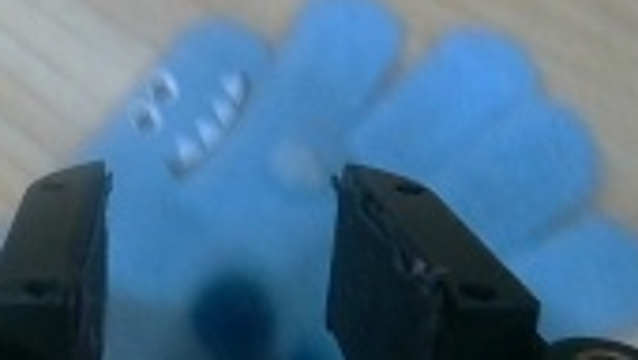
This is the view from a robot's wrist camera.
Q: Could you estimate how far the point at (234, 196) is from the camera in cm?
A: about 14.1 cm
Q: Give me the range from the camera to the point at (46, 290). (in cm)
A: about 7.2 cm
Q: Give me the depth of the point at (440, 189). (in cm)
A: about 15.0 cm
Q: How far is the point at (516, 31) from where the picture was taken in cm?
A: about 16.9 cm
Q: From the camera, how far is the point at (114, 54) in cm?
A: about 15.7 cm
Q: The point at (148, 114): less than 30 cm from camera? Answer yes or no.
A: yes
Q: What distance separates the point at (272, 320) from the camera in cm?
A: about 13.4 cm
